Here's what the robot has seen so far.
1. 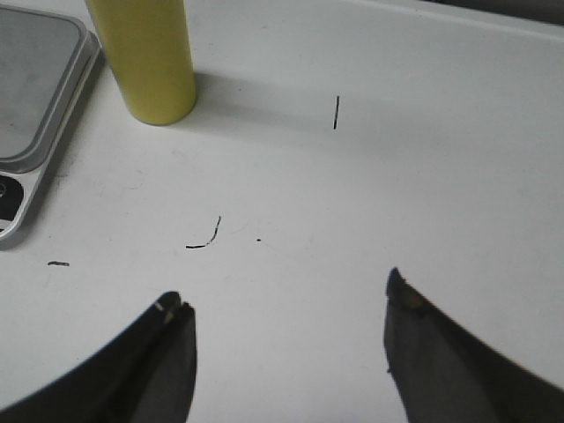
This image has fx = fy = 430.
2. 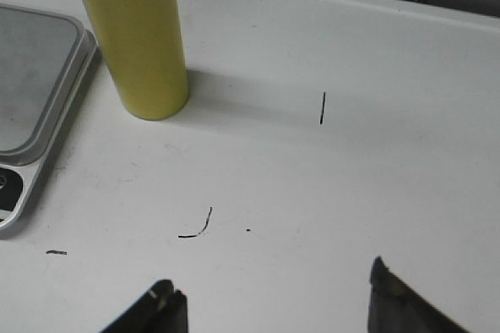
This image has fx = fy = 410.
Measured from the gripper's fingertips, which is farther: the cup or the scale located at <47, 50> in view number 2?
The scale
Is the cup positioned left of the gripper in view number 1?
Yep
